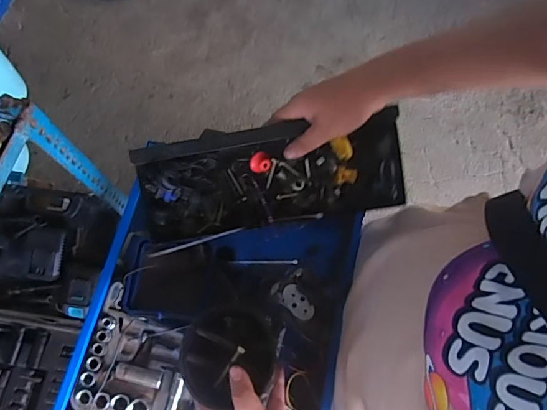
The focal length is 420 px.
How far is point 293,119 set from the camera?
0.458 m

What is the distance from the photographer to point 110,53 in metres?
1.449

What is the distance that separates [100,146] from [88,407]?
3.300ft

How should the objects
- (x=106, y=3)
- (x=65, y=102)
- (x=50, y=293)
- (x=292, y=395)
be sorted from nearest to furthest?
(x=292, y=395) < (x=50, y=293) < (x=65, y=102) < (x=106, y=3)

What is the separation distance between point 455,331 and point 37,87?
4.986ft

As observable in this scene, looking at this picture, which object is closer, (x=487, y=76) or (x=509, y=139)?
(x=487, y=76)

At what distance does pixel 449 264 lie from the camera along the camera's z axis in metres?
0.304

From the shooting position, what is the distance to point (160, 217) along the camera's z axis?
0.504m

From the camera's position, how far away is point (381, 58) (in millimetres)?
421

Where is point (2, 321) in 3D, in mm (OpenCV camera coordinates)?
(-602, 259, 907)

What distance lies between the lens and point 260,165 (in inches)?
19.40

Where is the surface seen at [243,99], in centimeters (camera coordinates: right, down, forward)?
(-10.6, -36.3, 142.6)

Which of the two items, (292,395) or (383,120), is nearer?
(383,120)

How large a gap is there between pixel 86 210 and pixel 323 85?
75.5cm

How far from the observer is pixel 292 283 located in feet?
2.031

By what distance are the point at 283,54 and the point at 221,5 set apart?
12.76 inches

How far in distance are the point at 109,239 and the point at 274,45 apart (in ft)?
2.969

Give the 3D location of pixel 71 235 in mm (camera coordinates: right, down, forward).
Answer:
(-469, 71, 951)

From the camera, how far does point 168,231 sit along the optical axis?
509 millimetres

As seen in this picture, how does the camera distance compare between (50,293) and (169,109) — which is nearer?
(50,293)

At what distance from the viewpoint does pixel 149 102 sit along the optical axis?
1.411m

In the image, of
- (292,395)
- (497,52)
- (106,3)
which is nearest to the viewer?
(497,52)

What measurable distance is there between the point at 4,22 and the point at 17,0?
0.099 m
